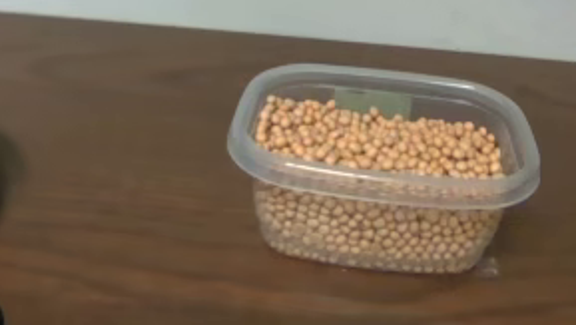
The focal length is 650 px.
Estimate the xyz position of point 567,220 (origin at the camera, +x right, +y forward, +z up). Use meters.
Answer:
(0.176, 0.398, -0.036)

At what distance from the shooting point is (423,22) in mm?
596

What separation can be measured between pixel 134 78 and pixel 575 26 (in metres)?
0.401

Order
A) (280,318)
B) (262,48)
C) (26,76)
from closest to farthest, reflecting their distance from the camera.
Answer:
(280,318) → (26,76) → (262,48)

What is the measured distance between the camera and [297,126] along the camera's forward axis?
365 millimetres

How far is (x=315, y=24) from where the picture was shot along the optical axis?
604mm

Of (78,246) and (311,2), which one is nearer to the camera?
(78,246)

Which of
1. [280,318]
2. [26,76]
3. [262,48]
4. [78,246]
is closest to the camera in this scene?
[280,318]

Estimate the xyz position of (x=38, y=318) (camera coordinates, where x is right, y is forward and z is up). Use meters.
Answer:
(-0.117, 0.314, -0.073)

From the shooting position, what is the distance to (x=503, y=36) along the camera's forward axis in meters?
0.598

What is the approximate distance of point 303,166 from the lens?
303 millimetres

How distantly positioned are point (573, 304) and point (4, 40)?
0.495 meters

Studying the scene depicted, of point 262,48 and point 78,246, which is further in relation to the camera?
point 262,48

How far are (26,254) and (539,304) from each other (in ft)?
0.891

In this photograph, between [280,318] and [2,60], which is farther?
[2,60]

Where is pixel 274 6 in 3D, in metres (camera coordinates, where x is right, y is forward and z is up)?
(-0.012, 0.597, 0.144)

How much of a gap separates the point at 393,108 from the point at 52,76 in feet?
0.930

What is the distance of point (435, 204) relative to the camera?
30.4cm

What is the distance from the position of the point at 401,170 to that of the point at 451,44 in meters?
0.306

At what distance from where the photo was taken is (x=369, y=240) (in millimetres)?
331

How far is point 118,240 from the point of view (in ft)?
1.187

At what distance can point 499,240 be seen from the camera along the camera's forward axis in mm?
378

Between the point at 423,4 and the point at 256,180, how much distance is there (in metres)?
0.333
